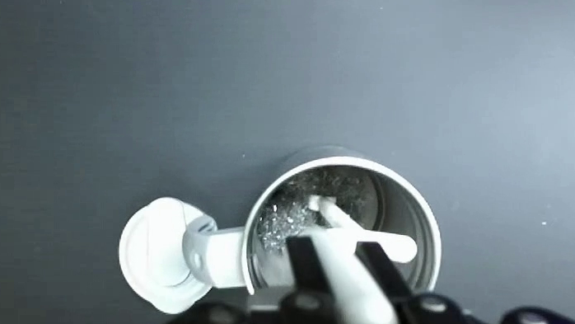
Input: Okay, pixel column 340, row 25 versus the brush at column 369, row 316: which one's closer to the camera?
[A] the brush at column 369, row 316
[B] pixel column 340, row 25
Output: A
Input: Estimate the true distance between the brush at column 369, row 316 and pixel column 498, row 243.
[A] 1364 mm
[B] 395 mm
[C] 734 mm
[D] 212 mm
Output: B
Input: What's the depth to pixel column 464, row 63?
[A] 944 mm
[B] 493 mm
[C] 1808 mm
Output: B
